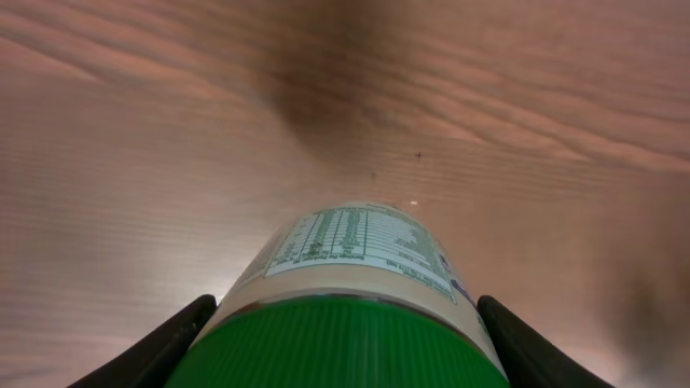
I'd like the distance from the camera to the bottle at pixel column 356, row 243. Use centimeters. About 7.8 cm from the camera.
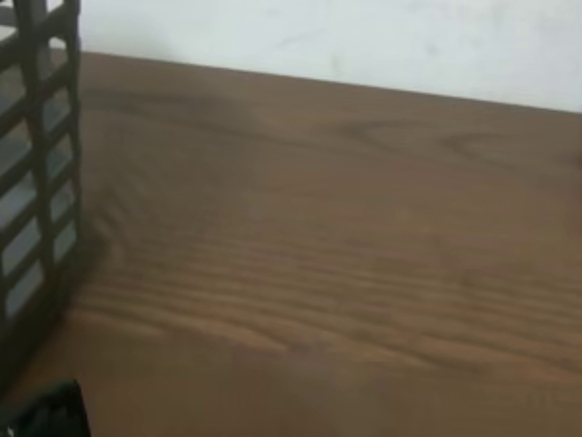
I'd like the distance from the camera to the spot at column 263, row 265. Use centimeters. About 37.9 cm from the camera.
